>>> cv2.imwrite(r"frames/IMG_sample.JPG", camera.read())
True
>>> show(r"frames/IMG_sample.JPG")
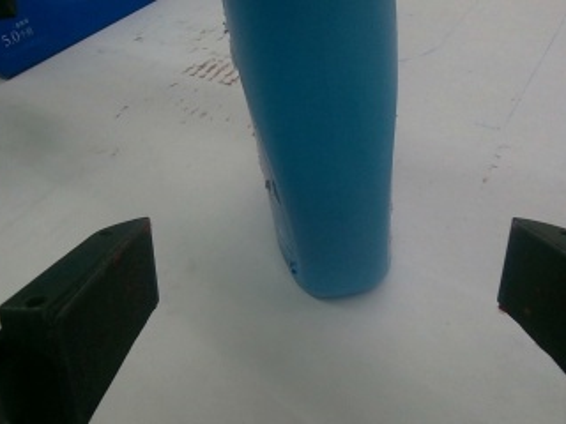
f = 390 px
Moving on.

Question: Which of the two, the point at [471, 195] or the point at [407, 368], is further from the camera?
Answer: The point at [471, 195].

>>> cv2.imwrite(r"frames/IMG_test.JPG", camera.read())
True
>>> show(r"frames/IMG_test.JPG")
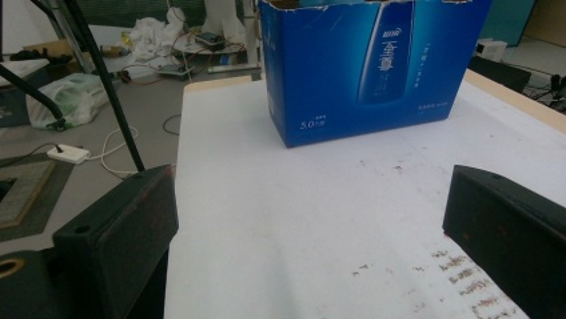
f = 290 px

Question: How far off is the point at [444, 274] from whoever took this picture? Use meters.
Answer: 0.234 m.

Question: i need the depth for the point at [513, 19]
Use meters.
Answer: 2.563 m.

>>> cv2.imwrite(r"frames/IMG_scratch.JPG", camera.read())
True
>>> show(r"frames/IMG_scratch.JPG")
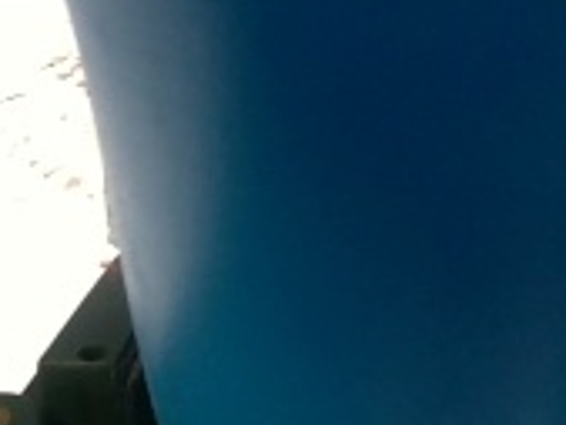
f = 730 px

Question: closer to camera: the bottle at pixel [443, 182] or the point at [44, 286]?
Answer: The bottle at pixel [443, 182].

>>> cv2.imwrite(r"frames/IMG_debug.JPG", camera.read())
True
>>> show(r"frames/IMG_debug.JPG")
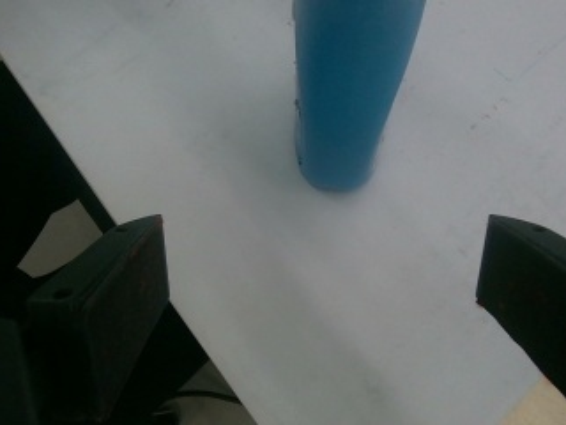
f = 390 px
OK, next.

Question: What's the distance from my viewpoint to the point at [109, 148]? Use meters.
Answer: 0.318 m.

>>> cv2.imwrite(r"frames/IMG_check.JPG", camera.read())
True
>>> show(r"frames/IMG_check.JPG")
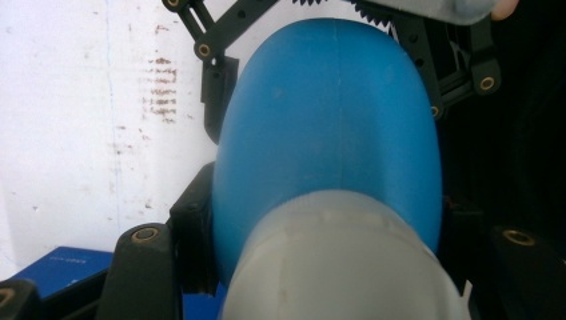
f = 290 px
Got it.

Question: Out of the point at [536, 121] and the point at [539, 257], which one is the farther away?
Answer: The point at [536, 121].

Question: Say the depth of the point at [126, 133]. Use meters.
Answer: 0.353 m.

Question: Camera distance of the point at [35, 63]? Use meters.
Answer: 0.329 m.

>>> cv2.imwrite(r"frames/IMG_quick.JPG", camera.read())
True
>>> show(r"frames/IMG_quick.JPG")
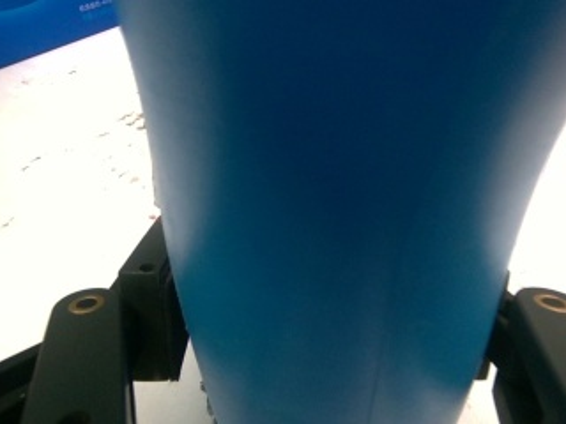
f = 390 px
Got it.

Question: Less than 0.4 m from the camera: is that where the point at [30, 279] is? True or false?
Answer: True.

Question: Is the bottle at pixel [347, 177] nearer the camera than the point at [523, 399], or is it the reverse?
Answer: The bottle at pixel [347, 177].

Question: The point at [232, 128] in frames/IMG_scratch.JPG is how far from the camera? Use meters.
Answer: 0.045 m.

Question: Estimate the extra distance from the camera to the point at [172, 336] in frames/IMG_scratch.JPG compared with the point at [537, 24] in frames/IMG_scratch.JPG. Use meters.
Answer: 0.023 m.

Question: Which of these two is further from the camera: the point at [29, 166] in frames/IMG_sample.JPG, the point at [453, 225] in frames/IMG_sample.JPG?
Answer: The point at [29, 166] in frames/IMG_sample.JPG.

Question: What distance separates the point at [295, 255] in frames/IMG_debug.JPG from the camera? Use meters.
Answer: 0.274 m.

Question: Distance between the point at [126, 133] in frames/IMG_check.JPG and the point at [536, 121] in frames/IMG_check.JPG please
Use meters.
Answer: 0.461 m.

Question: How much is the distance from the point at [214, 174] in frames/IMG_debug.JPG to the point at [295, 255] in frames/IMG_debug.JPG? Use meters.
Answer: 0.091 m.

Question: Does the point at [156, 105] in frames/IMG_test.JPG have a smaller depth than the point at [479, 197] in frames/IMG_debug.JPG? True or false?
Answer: False.

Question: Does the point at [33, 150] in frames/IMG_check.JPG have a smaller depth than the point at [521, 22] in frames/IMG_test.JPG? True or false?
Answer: True.

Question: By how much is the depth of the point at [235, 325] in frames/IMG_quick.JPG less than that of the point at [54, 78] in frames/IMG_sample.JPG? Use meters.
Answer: 0.348 m.

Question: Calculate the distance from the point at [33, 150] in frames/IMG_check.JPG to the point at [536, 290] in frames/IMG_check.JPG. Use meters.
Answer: 0.465 m.

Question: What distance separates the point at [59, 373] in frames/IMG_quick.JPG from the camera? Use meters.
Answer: 0.053 m.

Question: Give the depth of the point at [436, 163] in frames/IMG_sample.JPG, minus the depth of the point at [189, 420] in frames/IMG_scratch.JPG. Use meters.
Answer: 0.161 m.

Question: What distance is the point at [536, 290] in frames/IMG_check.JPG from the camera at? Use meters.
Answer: 0.053 m.

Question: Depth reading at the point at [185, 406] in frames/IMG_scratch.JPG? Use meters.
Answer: 0.064 m.

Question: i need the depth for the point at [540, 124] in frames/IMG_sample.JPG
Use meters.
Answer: 0.226 m.

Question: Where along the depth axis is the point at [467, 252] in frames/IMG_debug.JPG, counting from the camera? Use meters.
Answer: 0.260 m.

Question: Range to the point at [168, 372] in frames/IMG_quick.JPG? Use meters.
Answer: 0.077 m.

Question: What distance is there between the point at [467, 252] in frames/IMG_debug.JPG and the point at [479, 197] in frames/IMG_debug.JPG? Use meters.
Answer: 0.043 m.

